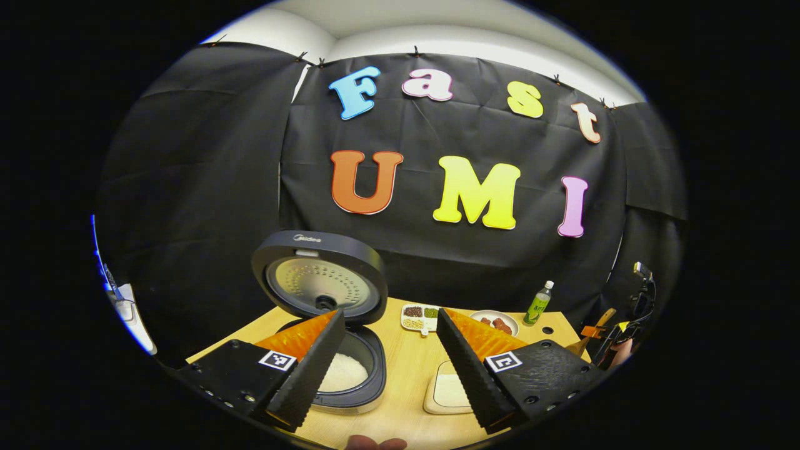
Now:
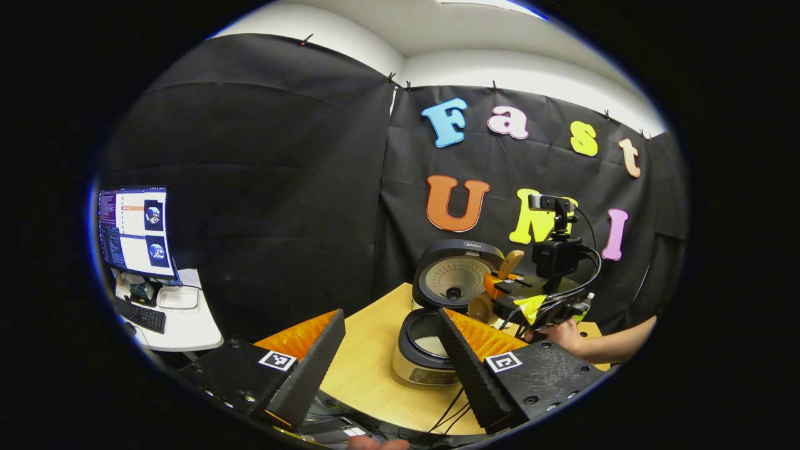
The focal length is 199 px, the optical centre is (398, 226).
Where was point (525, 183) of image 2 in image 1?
[450, 150]
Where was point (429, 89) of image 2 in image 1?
[342, 62]
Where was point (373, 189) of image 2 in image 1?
[274, 176]
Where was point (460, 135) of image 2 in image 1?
[369, 103]
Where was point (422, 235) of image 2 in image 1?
[330, 222]
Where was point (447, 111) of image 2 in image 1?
[357, 80]
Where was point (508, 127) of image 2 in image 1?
[427, 89]
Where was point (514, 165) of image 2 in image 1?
[434, 131]
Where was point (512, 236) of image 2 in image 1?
[437, 214]
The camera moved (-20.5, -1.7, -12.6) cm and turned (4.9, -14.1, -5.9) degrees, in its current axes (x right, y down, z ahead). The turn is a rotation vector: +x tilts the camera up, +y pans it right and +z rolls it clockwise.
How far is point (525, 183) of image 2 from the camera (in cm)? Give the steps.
In image 1: (450, 150)
Lens distortion: too large to triangulate
Estimated depth ≈ 79.7 cm
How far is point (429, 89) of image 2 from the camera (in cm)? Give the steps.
In image 1: (342, 62)
Lens distortion: too large to triangulate
Estimated depth ≈ 93.8 cm
